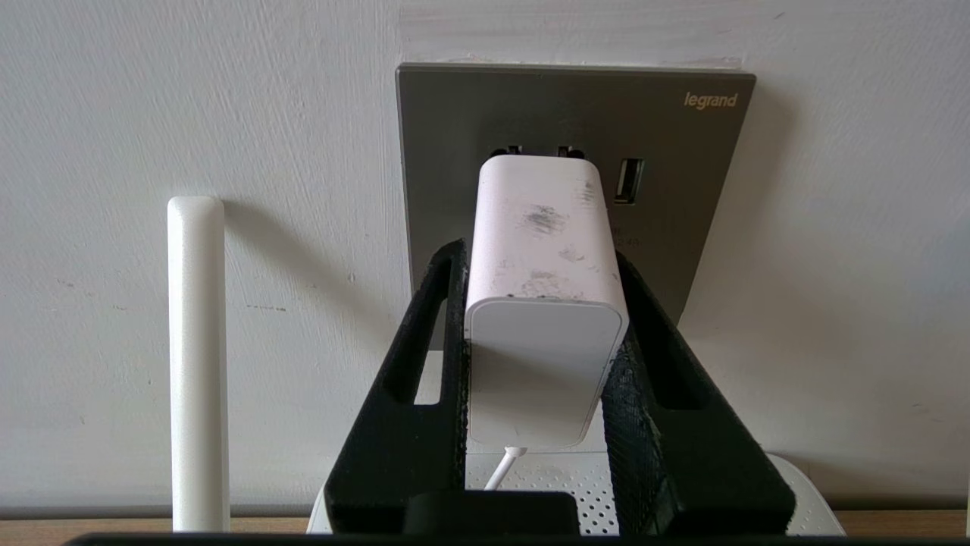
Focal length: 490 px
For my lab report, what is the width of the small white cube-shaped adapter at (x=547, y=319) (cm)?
My estimate is 2.9cm.
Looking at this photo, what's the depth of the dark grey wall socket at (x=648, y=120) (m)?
0.123m or so.
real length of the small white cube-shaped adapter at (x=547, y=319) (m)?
Maybe 0.070m.
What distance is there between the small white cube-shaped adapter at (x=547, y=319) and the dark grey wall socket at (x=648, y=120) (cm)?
Around 6.4cm.
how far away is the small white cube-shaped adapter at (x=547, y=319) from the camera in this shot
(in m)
The depth is 0.092m.
